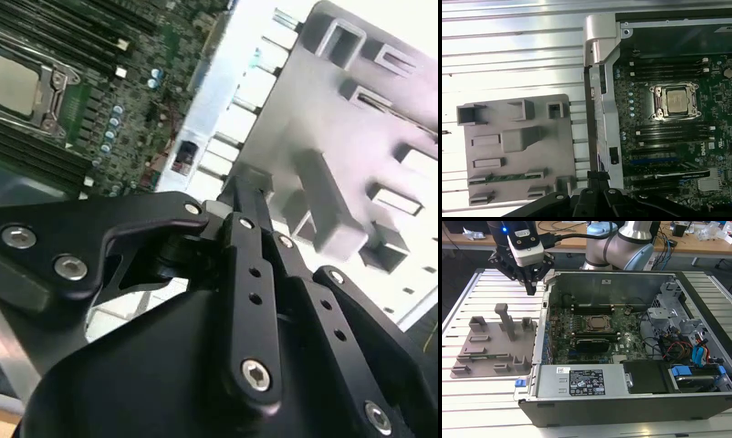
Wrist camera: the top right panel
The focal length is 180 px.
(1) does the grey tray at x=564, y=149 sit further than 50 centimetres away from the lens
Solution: No.
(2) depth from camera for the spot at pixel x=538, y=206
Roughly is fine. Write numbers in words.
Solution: Ten centimetres.
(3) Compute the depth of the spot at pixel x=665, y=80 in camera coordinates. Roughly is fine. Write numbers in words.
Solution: Thirty-six centimetres.
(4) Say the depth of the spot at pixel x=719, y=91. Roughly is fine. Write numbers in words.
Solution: Thirty-seven centimetres.
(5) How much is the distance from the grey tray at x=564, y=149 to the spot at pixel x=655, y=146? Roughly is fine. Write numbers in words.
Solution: Eighteen centimetres.
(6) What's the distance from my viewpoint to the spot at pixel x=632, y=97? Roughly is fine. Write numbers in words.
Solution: Thirty-six centimetres.
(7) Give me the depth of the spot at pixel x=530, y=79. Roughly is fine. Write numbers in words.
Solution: Thirty-eight centimetres.
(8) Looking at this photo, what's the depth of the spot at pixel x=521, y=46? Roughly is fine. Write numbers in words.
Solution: Thirty-eight centimetres.
